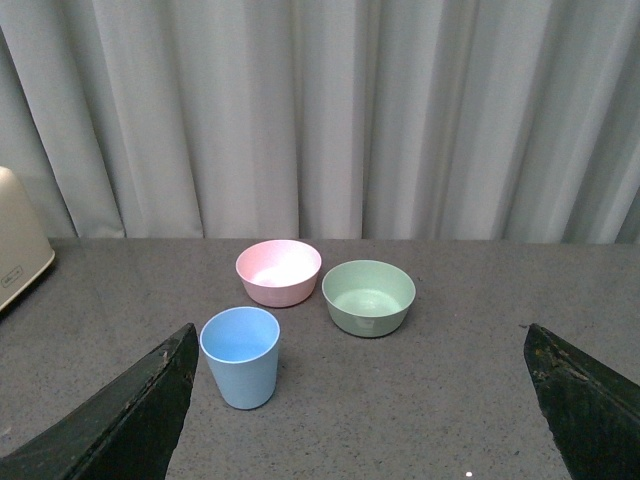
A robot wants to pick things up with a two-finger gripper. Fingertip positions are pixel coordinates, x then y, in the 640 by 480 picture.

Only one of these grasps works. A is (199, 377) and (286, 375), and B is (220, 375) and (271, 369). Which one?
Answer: A

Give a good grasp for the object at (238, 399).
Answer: [[200, 379], [291, 365]]

